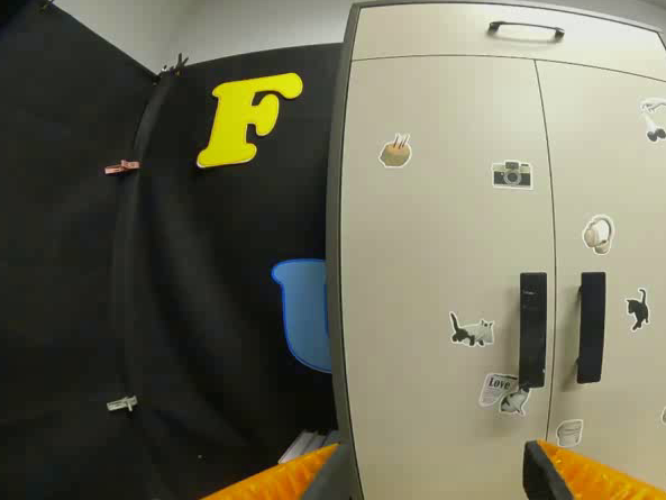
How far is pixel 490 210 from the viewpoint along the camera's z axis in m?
0.387

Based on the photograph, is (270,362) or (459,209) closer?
(459,209)

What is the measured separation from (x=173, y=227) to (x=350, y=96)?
64.5 cm

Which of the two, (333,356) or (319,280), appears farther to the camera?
(319,280)

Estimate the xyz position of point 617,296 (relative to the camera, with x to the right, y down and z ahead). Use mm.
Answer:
(338, 59, 338)

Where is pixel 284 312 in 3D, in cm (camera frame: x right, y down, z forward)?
(-12.2, 16.7, 86.7)

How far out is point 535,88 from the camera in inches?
15.02

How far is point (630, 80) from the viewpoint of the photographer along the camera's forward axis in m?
0.342

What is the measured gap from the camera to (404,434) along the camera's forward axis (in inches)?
15.79

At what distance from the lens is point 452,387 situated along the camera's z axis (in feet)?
1.271

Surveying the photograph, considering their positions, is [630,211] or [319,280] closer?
[630,211]

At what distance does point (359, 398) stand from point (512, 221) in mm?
305

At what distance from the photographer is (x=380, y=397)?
0.409m

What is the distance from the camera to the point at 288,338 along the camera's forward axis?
0.866m

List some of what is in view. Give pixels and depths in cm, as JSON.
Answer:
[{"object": "tall pale shoe cabinet", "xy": [439, 209], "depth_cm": 40.2}, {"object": "dark handle", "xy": [526, 28], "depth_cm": 38.9}]

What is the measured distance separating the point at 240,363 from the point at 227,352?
47mm

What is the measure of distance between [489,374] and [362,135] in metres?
0.365

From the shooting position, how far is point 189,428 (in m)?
0.875
